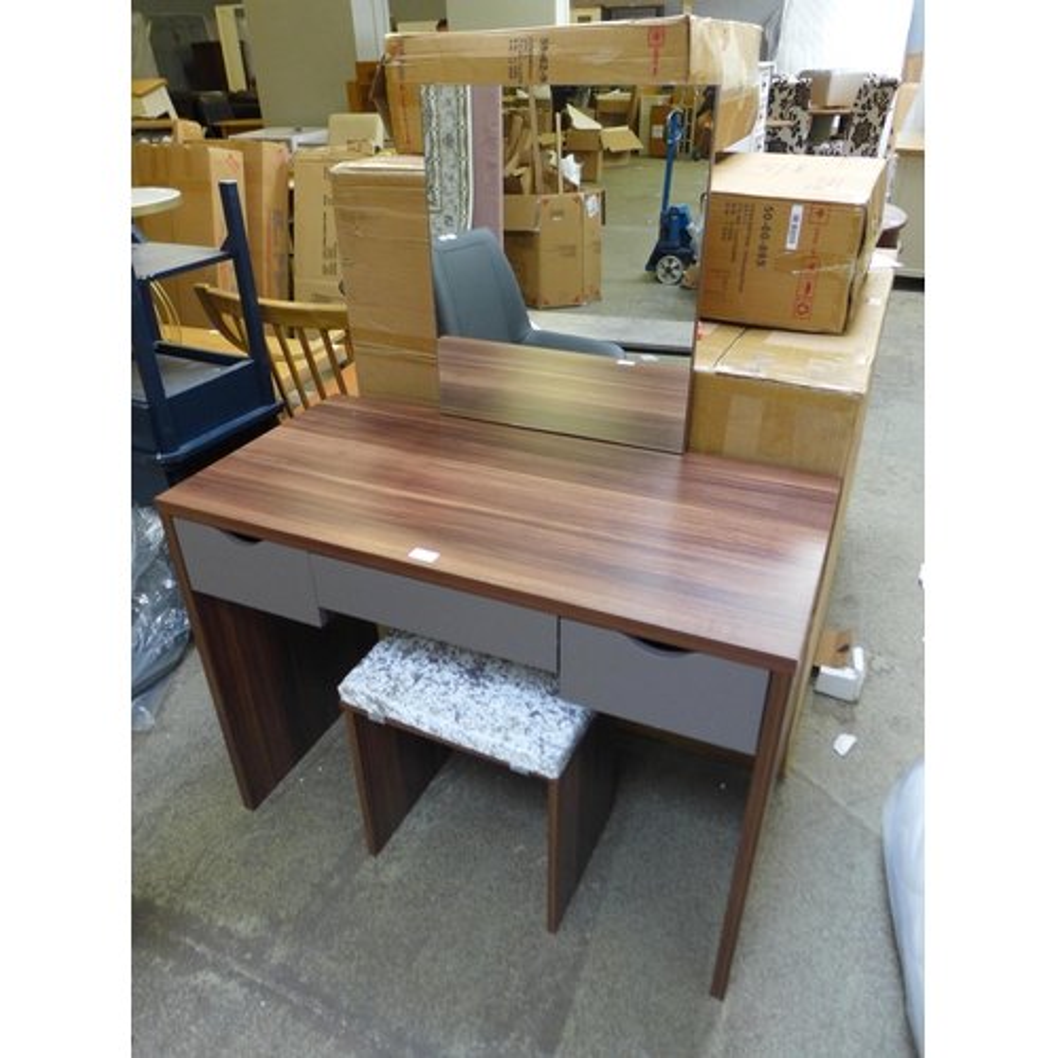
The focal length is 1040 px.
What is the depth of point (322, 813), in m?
2.10
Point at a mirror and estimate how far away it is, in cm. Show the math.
Pixel: (621, 284)
Opposite edges: (523, 94), (637, 445)
Size in the image = sqrt((637 - 523)^2 + (445 - 94)^2) = 369 px
True size ≈ 69.9 cm
Distance = focal length * true size / size in the image = 1040 * 69.9 / 369 = 197.0 cm
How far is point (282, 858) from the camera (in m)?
2.01
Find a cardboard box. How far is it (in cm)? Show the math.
Pixel: (794, 409)
Opposite edges: (790, 739), (879, 257)
Size in the image = sqrt((879 - 790)^2 + (739 - 257)^2) = 490 px
True size ≈ 83.2 cm
Distance = focal length * true size / size in the image = 1040 * 83.2 / 490 = 176.6 cm
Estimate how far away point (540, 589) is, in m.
1.52
